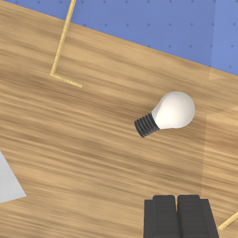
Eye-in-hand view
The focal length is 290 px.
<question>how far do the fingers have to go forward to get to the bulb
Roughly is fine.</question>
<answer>Approx. 112 mm</answer>
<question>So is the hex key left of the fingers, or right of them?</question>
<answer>Left</answer>
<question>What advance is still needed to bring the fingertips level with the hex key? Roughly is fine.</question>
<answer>Approx. 138 mm</answer>
